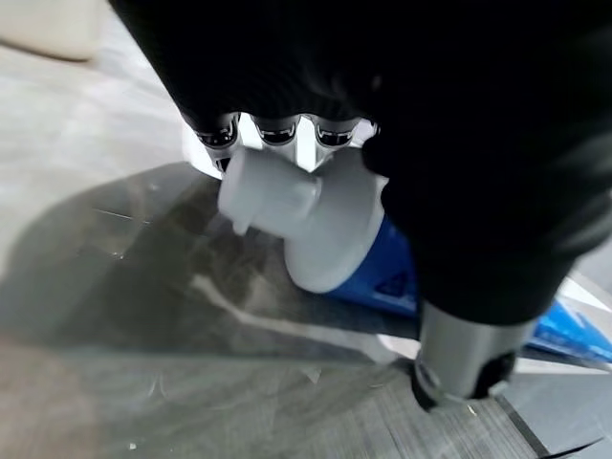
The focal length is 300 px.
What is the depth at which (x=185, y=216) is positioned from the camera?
102 millimetres

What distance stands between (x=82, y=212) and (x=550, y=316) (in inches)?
10.14

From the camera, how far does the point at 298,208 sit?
13.5cm

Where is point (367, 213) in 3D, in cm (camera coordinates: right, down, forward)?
(2.5, -1.5, 13.5)

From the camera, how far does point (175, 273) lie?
93 millimetres

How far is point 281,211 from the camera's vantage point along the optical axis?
13.3 centimetres

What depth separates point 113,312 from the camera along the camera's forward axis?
0.333ft

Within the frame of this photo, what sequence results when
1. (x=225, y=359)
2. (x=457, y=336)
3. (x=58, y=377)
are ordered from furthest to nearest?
1. (x=225, y=359)
2. (x=58, y=377)
3. (x=457, y=336)

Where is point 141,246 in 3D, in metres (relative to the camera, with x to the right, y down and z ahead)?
(-0.050, 0.000, 0.088)

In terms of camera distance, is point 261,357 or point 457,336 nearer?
point 457,336

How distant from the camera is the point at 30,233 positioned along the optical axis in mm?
101

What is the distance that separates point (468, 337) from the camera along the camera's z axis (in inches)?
2.41

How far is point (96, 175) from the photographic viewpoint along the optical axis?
12.8 cm

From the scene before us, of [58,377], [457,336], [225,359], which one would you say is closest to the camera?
[457,336]

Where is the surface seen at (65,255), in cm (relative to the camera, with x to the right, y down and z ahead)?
(-8.5, 0.3, 10.3)

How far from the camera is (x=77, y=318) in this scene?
0.312 feet

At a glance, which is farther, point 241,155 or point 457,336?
point 241,155

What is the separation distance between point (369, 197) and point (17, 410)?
0.431 feet

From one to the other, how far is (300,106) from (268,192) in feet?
0.138

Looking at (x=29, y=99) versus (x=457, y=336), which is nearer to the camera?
(x=457, y=336)

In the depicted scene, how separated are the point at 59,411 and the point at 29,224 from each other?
0.210ft

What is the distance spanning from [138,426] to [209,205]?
7.8cm
